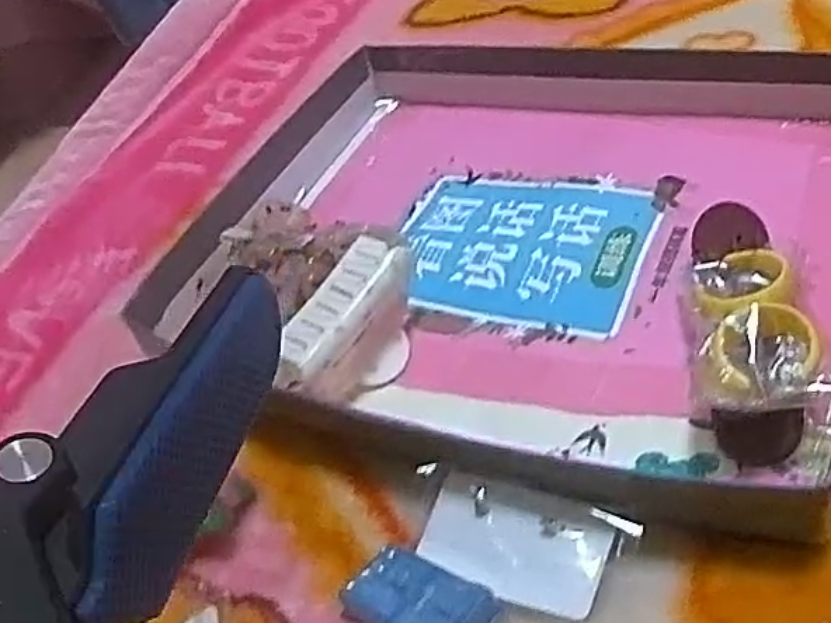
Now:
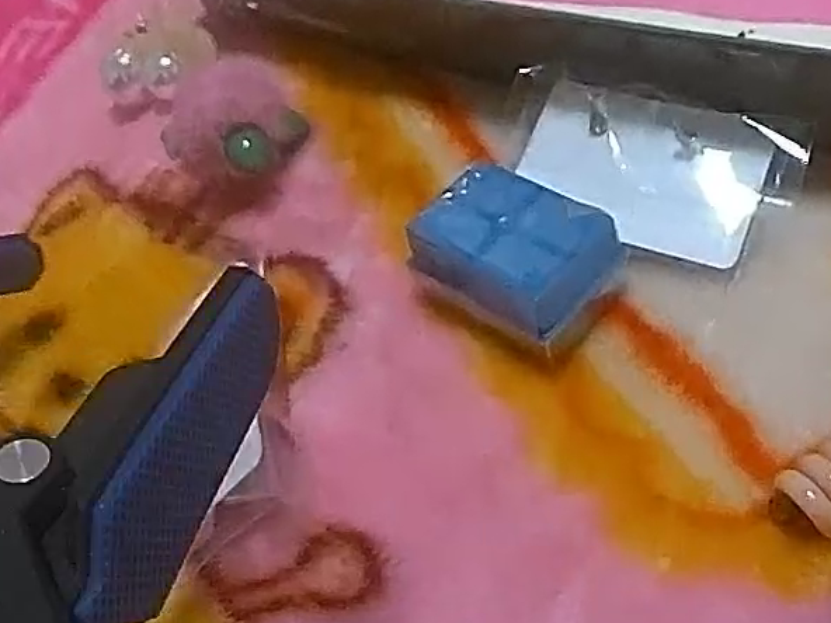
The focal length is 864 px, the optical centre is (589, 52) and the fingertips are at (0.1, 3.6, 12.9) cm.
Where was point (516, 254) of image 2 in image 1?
[421, 618]
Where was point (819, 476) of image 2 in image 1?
out of view
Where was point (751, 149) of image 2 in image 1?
[598, 530]
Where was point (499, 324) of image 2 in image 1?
out of view
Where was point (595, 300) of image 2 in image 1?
out of view
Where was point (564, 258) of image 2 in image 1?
[456, 622]
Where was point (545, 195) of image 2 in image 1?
[440, 574]
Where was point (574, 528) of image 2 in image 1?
out of view
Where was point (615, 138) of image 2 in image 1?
[494, 519]
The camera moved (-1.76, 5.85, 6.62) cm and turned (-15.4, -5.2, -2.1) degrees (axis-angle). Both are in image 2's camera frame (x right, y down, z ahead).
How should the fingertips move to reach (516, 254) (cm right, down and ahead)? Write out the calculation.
Same point in image 1: (421, 618)
Lens distortion: too large to triangulate
Depth ≈ 18.2 cm
Right of the camera = (x - centre x) × depth / focal length = (516 - 589) × 18.2 / 864 = -1.5 cm
Down from the camera = (y - centre y) × depth / focal length = (254 - 52) × 18.2 / 864 = 4.3 cm
Offset = (right, down, depth) - fingertips = (-1.5, 4.3, 18.2) - (0.1, 3.6, 12.9) = (-1.6, 0.7, 5.3) cm
Is that point where the fingertips would close? no
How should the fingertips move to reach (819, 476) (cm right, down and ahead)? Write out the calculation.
Same point in image 1: out of view, so can't triangulate
Depth ≈ 14.6 cm
Right of the camera ≈ 4.4 cm
Down from the camera ≈ 8.1 cm
Offset = (right, down, depth) - fingertips = (4.4, 8.1, 14.6) - (0.1, 3.6, 12.9) = (4.3, 4.5, 1.7) cm
Is that point where the fingertips would close? no
